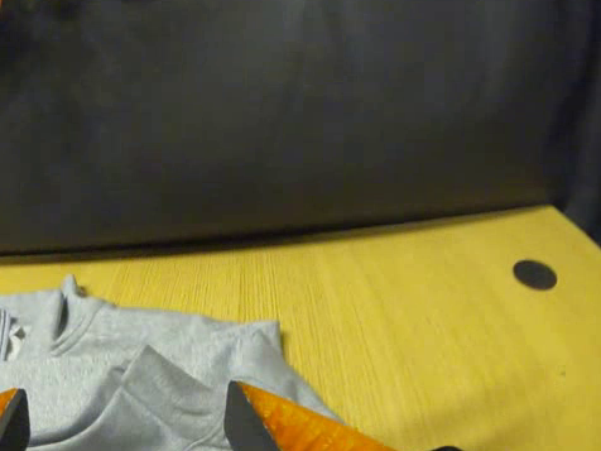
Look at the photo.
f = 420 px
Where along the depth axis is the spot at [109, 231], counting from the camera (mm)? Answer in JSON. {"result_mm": 425}
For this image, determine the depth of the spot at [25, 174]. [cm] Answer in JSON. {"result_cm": 37}
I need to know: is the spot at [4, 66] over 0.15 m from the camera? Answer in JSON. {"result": true}
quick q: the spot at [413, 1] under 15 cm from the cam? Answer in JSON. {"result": false}
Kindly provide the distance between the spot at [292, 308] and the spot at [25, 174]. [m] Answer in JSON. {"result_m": 0.33}
